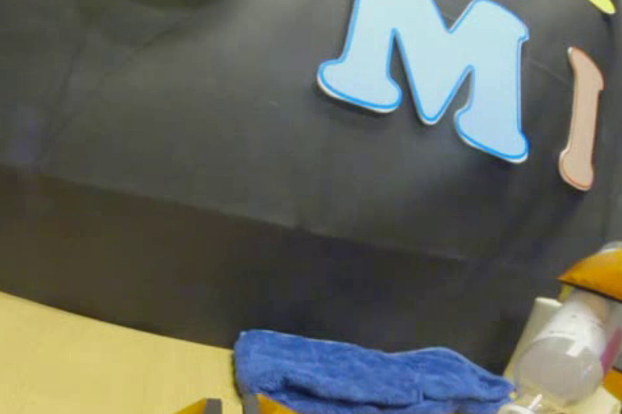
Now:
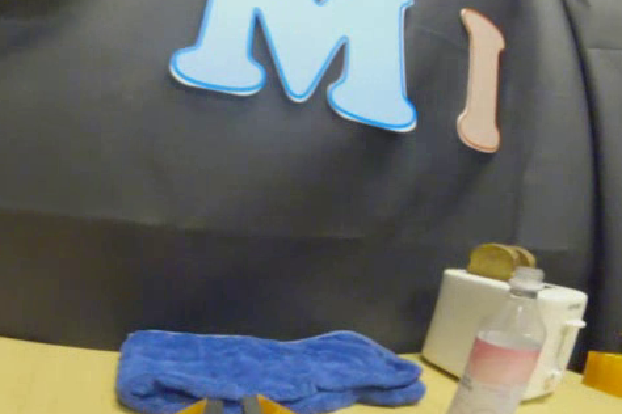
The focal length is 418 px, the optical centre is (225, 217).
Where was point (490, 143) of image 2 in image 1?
[584, 181]
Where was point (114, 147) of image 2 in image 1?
[257, 147]
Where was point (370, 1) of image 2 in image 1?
[492, 33]
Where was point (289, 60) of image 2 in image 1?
[422, 83]
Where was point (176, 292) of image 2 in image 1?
[295, 295]
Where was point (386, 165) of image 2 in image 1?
[498, 193]
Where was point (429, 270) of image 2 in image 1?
[523, 297]
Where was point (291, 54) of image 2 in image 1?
[425, 77]
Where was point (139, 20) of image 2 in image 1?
[283, 26]
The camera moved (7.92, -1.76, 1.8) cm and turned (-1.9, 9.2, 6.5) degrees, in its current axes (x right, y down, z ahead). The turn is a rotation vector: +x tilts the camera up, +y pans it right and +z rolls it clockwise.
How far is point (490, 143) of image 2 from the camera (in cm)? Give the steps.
Same point in image 1: (584, 181)
Lens distortion: too large to triangulate
Depth ≈ 66.7 cm
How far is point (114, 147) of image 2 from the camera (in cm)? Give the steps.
Same point in image 1: (257, 147)
Lens distortion: too large to triangulate
Depth ≈ 48.6 cm
